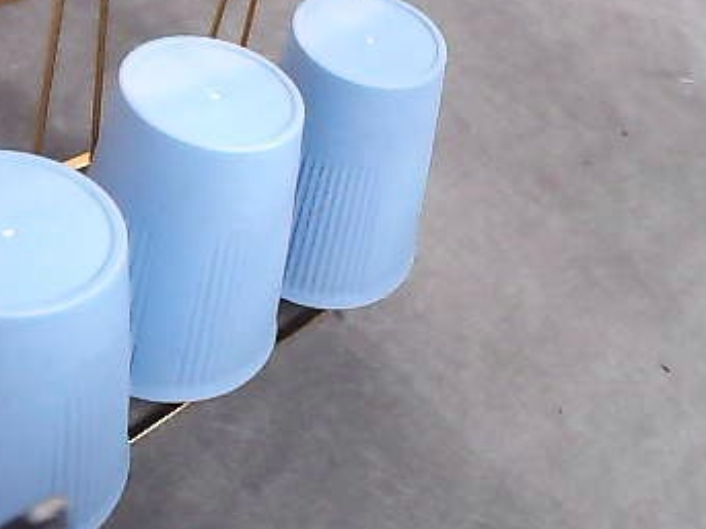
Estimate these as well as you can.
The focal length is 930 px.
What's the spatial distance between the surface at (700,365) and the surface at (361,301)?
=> 0.229 m
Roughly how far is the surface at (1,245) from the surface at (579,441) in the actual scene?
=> 0.300 m
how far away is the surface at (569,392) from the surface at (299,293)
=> 0.167 m
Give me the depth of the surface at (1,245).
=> 0.232 m
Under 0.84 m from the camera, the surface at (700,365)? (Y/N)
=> Y
